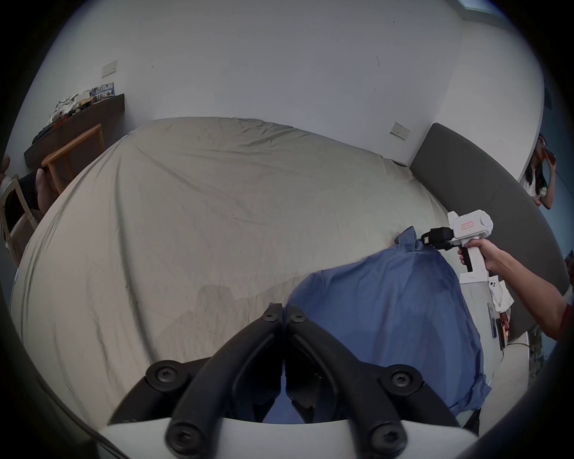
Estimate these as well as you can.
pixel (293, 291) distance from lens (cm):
25.4
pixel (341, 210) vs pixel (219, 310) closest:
pixel (219, 310)
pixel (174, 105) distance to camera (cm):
71.6
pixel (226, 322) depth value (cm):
19.9
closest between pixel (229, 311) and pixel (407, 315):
pixel (229, 311)
